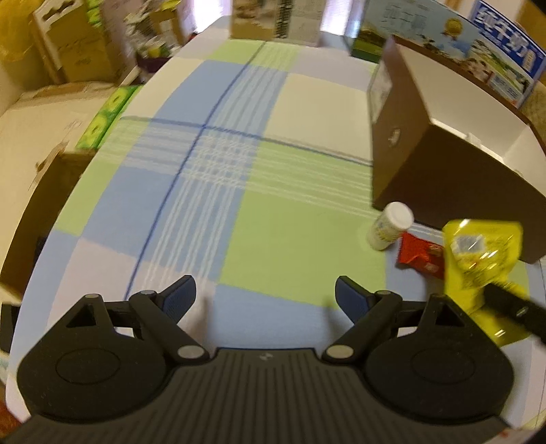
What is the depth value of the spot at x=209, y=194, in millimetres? 243 millimetres
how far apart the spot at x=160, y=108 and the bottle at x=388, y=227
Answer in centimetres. 31 centimetres
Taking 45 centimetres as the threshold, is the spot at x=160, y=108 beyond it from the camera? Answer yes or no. no
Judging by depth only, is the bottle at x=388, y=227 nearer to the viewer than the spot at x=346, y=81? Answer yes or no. yes
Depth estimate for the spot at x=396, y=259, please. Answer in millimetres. 227 millimetres
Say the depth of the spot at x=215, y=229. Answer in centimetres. 22 centimetres
